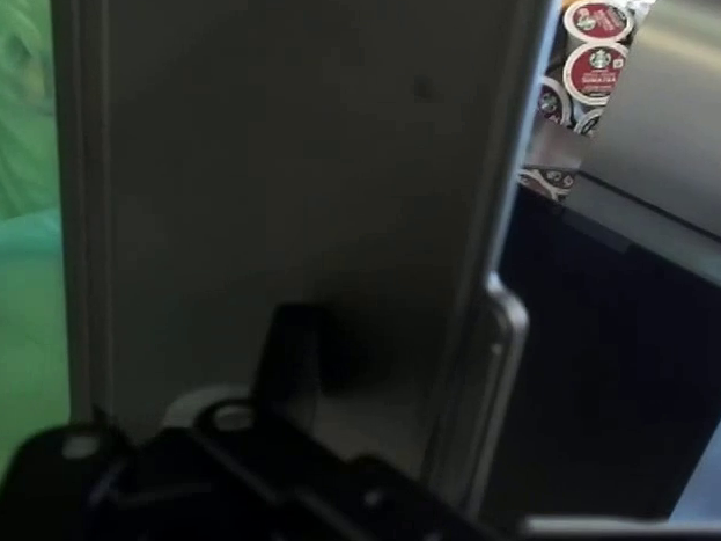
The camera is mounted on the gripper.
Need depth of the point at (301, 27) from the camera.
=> roughly 0.136 m
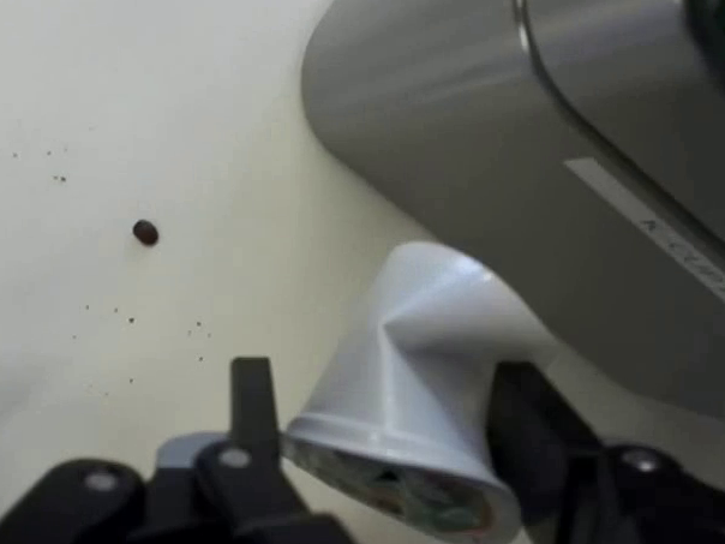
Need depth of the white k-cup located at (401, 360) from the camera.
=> roughly 0.159 m
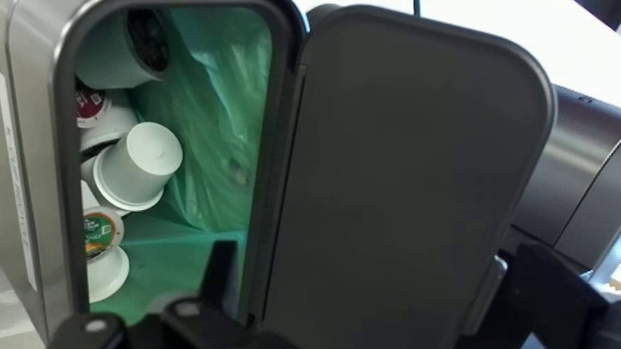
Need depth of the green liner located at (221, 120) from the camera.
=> roughly 0.288 m
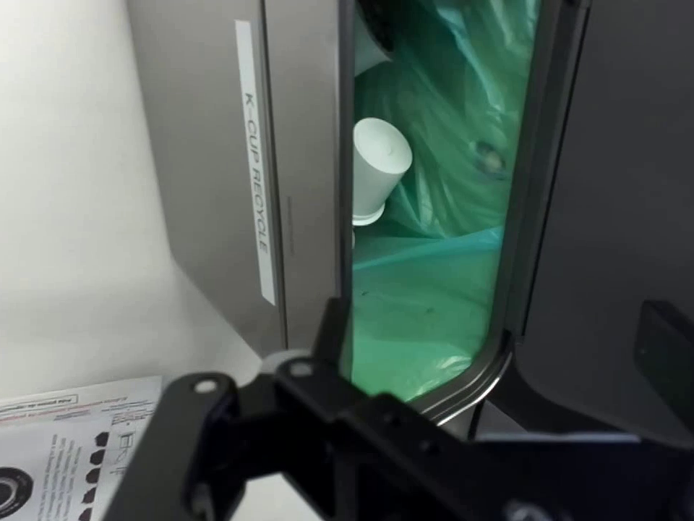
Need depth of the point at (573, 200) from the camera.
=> roughly 0.234 m
